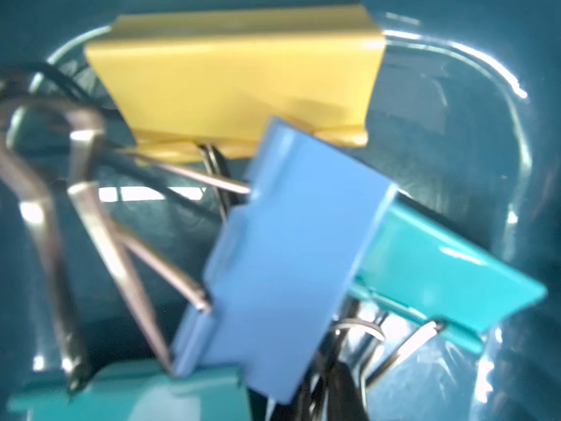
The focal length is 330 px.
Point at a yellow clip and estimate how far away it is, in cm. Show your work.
Position in the image: (199, 74)
Endpoints: (109, 91), (376, 77)
Apparent size = sqrt((376 - 109)^2 + (91 - 77)^2) = 267 px
Physical size: about 5.6 cm
Distance from the camera = focal length * physical size / apparent size = 330 * 5.6 / 267 = 6.9 cm
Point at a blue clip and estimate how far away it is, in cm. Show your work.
Position in the image: (295, 238)
Endpoints: (233, 364), (337, 149)
Apparent size = sqrt((337 - 233)^2 + (364 - 149)^2) = 239 px
Physical size: about 5.3 cm
Distance from the camera = focal length * physical size / apparent size = 330 * 5.3 / 239 = 7.3 cm
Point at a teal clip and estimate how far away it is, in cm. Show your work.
Position in the image: (426, 273)
Endpoints: (432, 319), (471, 242)
Apparent size = sqrt((471 - 432)^2 + (319 - 242)^2) = 86 px
Physical size: about 2.4 cm
Distance from the camera = focal length * physical size / apparent size = 330 * 2.4 / 86 = 9.2 cm
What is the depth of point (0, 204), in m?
0.075
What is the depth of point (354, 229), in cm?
7.1
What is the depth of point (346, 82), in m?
0.072
